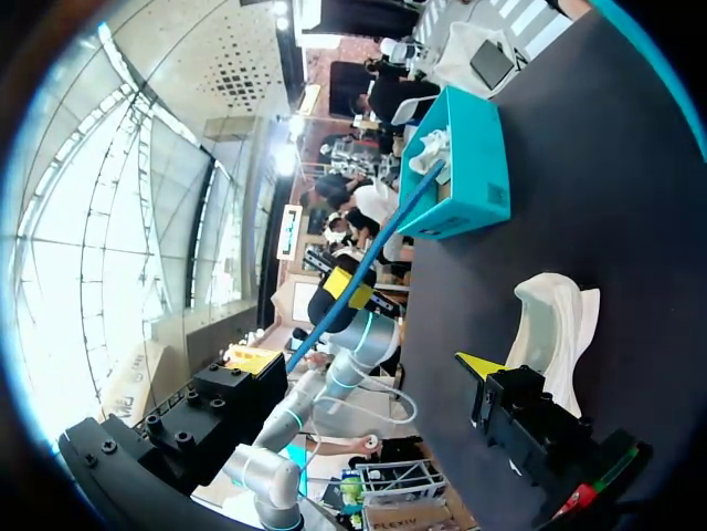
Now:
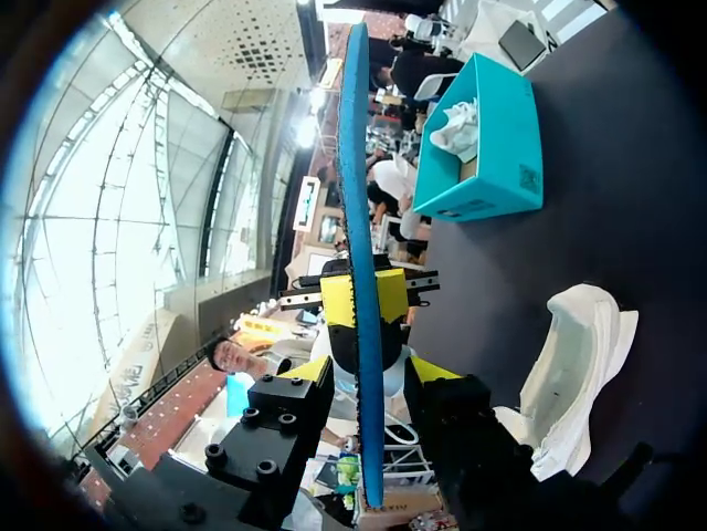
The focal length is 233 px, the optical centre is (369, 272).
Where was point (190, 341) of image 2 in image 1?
[180, 372]
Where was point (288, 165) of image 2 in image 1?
[270, 194]
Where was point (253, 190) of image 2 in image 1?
[235, 220]
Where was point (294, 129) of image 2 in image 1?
[274, 157]
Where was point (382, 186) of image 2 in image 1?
[364, 211]
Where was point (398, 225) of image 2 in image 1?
[381, 248]
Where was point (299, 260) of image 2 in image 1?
[285, 289]
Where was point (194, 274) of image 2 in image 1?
[180, 306]
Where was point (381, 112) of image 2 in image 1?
[359, 137]
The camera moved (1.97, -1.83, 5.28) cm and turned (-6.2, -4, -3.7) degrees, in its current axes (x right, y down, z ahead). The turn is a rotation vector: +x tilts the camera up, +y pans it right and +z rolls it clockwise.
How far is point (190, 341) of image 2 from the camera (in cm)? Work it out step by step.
In image 1: (180, 372)
Lens distortion: too large to triangulate
Depth ~ 412.6 cm
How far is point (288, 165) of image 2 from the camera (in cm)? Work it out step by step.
In image 1: (270, 194)
Lens distortion: too large to triangulate
Depth ~ 630.6 cm
